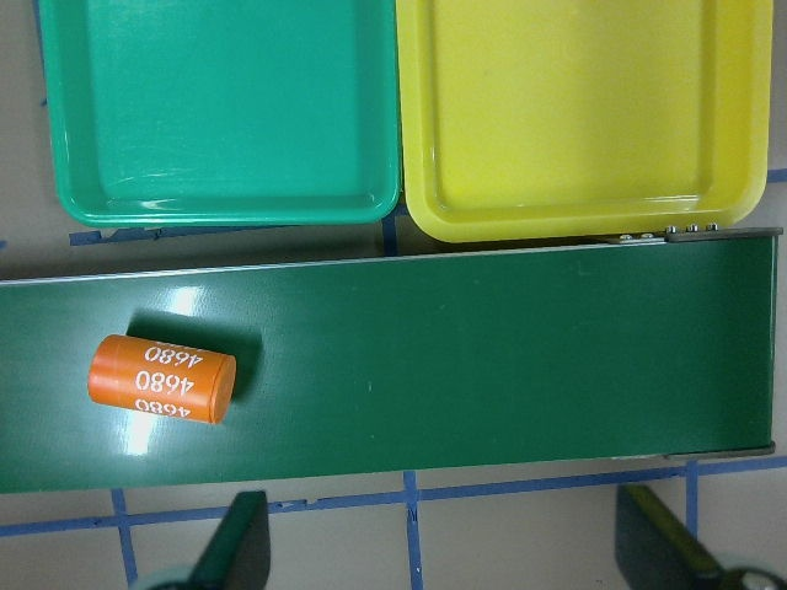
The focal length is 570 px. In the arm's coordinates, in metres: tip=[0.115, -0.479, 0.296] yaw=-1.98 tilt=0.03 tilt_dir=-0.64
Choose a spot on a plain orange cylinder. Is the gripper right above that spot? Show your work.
Plain orange cylinder: pixel (138, 374)
Going straight down, the gripper lands at: (412, 350)
Offset right in the picture ≈ -0.180 m
Offset up in the picture ≈ -0.007 m
Picture right, in the arm's axes = (cos(yaw), sin(yaw)) = (cos(-1.98), sin(-1.98)) = (-0.398, -0.917)
Picture up, in the arm's axes = (-sin(yaw), cos(yaw)) = (0.917, -0.398)
Move = offset right × picture right + offset up × picture up = -0.180 × (-0.398, -0.917) + (-0.007) × (0.917, -0.398) = (0.065, 0.168) m
Target = tip + move = (0.115, -0.479) + (0.065, 0.168) = (0.180, -0.311) m
Distance to move = √(0.065² + 0.168²) = 0.180 m
Lined up (within 0.02 m)? 0.180 ≥ 0.02, so no
